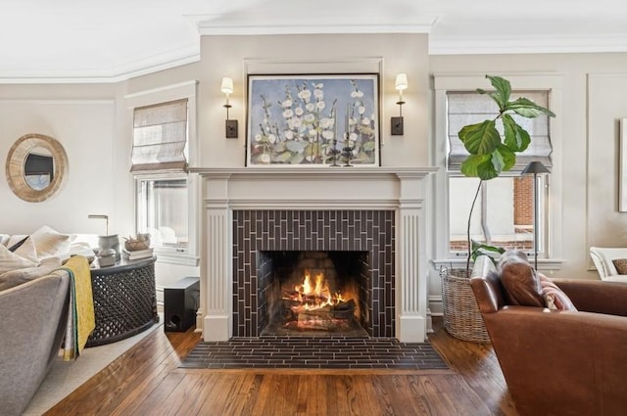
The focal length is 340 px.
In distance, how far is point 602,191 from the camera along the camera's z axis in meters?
3.34

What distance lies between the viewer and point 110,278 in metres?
2.78

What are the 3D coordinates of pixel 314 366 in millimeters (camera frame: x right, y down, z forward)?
(10, 1115, 2373)

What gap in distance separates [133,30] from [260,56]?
4.17 feet

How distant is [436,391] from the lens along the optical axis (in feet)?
6.86

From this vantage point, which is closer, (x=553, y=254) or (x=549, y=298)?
(x=549, y=298)

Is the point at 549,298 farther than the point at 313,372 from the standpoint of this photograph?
No

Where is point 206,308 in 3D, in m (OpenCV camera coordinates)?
(-0.90, 0.85, 2.84)

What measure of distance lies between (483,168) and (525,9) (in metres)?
1.42

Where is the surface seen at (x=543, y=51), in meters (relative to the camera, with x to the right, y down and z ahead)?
(2.27, -1.55, 3.34)

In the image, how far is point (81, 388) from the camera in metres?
2.16

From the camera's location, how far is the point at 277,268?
324cm

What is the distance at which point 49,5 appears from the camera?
276cm

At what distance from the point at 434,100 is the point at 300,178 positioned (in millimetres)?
1658

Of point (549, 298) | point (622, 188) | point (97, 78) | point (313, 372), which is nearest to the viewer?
point (549, 298)

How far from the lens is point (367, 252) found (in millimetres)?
2881

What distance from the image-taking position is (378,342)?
9.03ft

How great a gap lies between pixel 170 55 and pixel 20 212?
2.70 m

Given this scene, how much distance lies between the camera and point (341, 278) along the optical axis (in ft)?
10.7

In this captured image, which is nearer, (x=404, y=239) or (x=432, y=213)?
(x=404, y=239)

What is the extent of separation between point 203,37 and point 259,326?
2547 millimetres

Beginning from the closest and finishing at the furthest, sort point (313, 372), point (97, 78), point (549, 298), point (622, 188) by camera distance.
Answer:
point (549, 298)
point (313, 372)
point (622, 188)
point (97, 78)

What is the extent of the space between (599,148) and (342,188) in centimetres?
268
